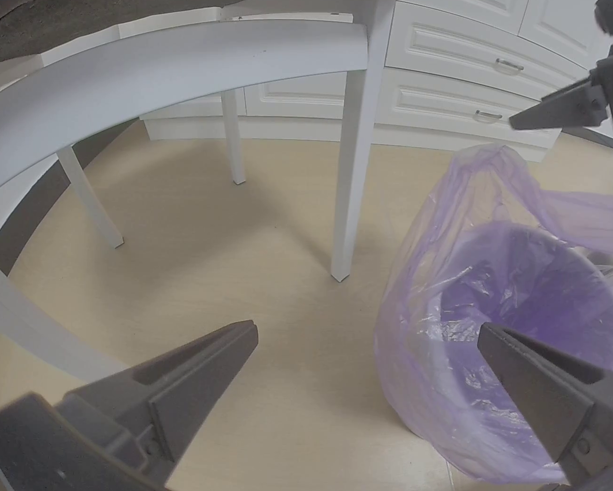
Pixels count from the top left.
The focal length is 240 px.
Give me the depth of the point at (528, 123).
The point at (528, 123) appears at a camera distance of 4 inches.
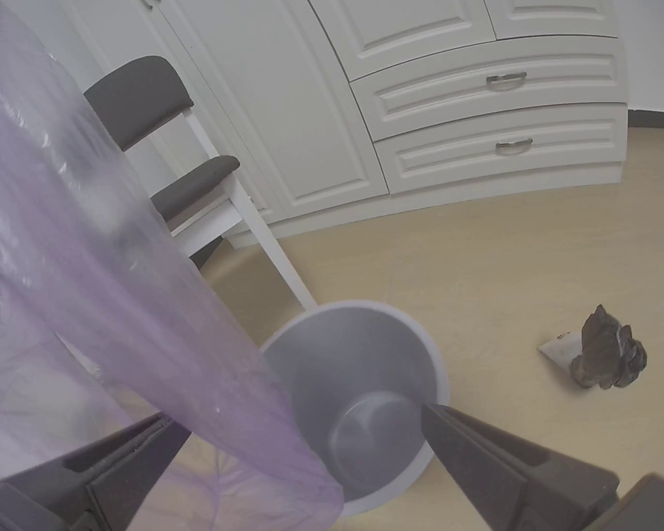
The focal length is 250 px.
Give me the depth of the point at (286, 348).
The point at (286, 348) appears at a camera distance of 12 inches.
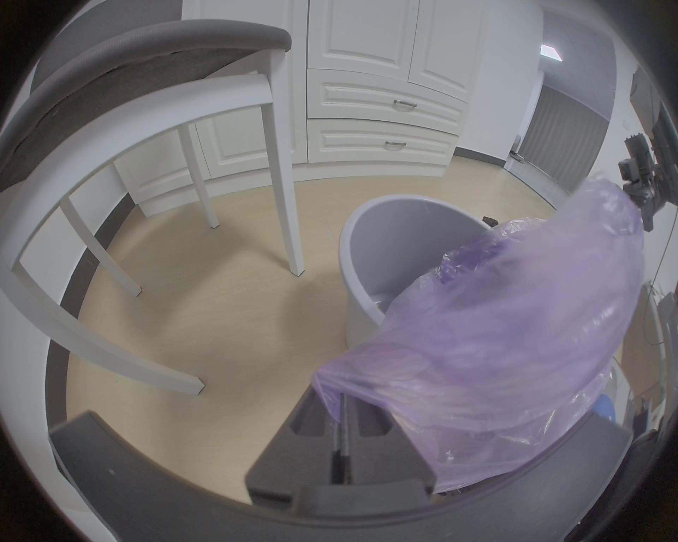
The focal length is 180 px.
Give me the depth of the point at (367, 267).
The point at (367, 267) appears at a camera distance of 11 inches.
